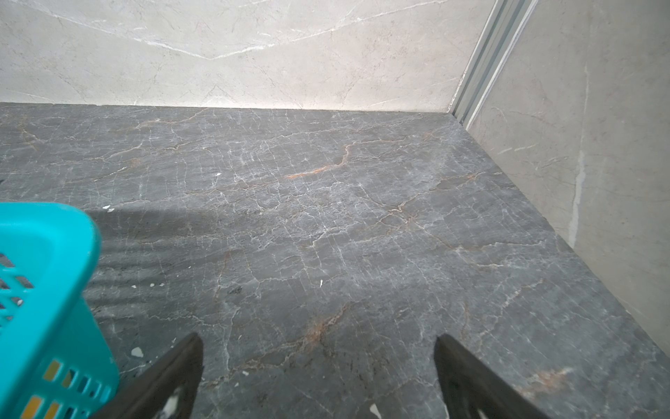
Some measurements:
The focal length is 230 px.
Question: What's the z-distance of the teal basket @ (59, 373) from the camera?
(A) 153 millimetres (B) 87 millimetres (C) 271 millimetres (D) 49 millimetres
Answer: (B) 87 millimetres

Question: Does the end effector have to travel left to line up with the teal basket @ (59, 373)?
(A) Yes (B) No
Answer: (A) Yes

